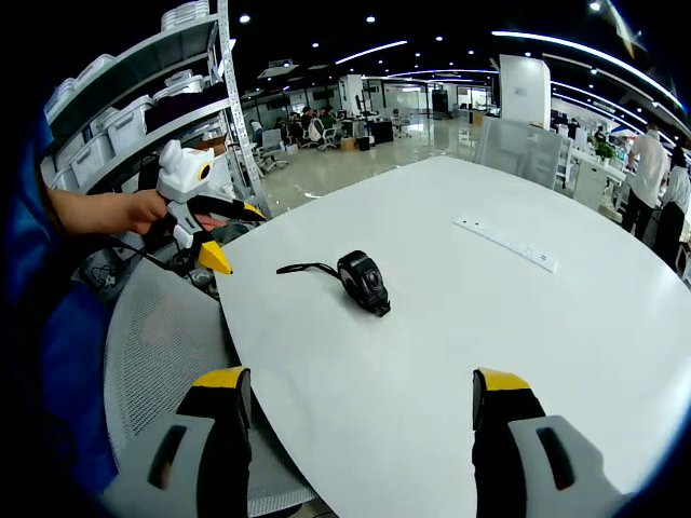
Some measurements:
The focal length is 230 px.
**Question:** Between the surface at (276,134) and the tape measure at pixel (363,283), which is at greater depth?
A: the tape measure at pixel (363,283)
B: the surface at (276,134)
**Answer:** B

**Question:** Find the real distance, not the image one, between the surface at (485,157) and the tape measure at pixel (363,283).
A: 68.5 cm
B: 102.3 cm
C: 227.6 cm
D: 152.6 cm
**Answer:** B

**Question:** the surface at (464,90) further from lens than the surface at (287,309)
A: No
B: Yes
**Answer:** B

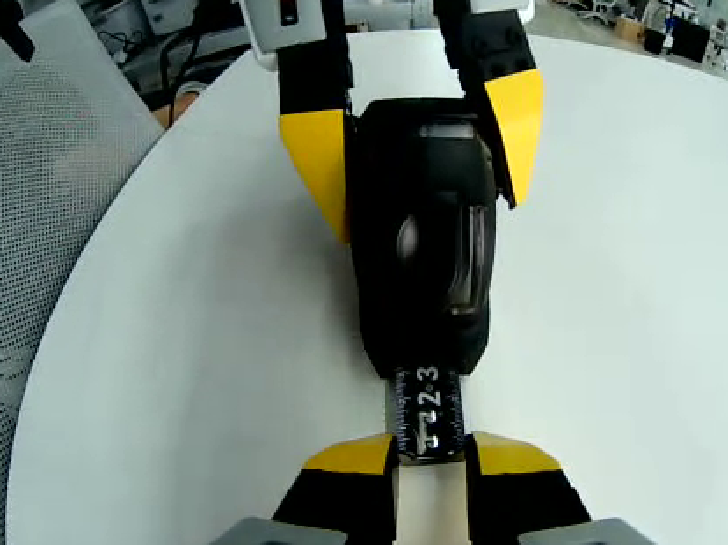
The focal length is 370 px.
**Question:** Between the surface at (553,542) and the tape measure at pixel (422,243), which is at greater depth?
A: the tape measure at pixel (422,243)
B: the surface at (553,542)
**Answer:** A

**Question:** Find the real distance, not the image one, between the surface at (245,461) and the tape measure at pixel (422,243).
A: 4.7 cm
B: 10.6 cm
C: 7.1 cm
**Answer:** B

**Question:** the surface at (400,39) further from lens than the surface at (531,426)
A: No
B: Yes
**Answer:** B

